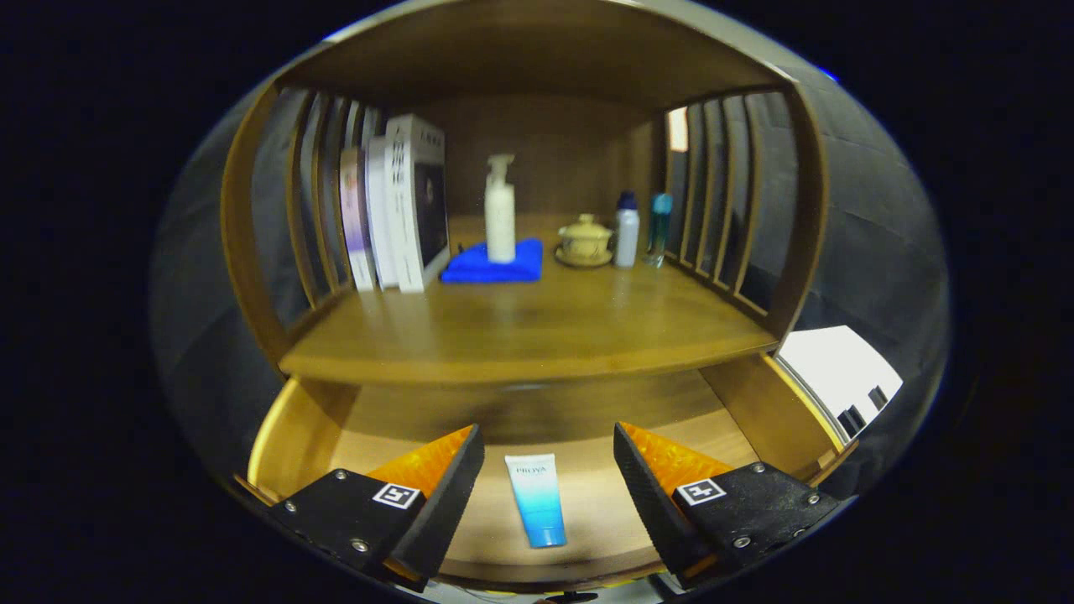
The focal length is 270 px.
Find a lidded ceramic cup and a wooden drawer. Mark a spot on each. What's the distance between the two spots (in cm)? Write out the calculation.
Lidded ceramic cup: at (586, 240), depth: about 37.2 cm
Wooden drawer: at (755, 411), depth: about 22.0 cm
Difference in the image plane: about 30.1 cm
Depth difference = 37.2 - 22.0 = 15.2 cm
Straight-line distance = sqrt(difference in the image plane^2 + depth difference^2) = sqrt(30.1^2 + 15.2^2) = 33.7 cm
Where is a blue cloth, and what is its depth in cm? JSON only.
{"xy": [493, 274], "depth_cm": 35.2}
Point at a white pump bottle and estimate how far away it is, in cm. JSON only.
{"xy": [499, 209], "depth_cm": 34.9}
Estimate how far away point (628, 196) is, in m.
0.36
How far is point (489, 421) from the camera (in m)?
0.27
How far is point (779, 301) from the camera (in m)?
0.22
